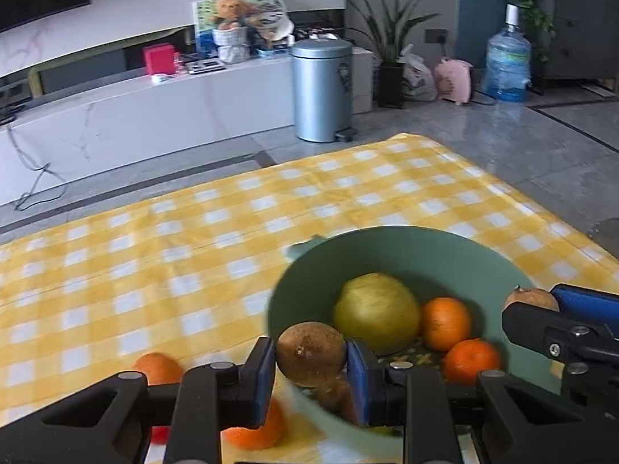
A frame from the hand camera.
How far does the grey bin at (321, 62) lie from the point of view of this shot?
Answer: 151.0 centimeters
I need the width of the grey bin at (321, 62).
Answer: 23.2 centimeters
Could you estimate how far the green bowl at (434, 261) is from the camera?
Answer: 35.4 centimeters
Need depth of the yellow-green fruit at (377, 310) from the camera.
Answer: 31.1 centimeters
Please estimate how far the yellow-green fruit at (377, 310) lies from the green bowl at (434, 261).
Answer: 7.8 centimeters
